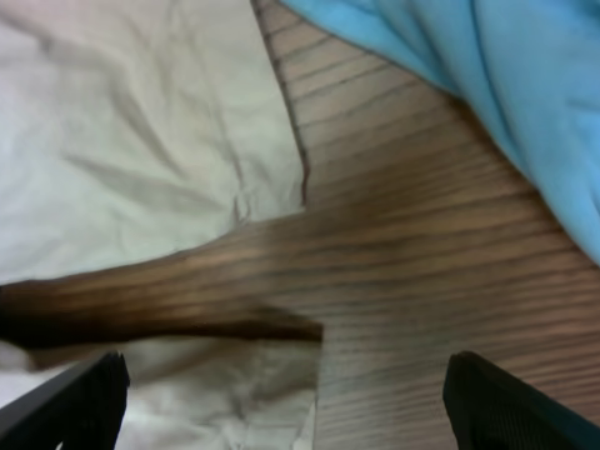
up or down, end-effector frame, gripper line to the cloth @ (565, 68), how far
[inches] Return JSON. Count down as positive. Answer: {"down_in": -2.5}
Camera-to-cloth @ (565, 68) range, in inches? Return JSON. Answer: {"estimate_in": 5.5}
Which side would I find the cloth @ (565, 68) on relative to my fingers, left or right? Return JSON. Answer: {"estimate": "right"}
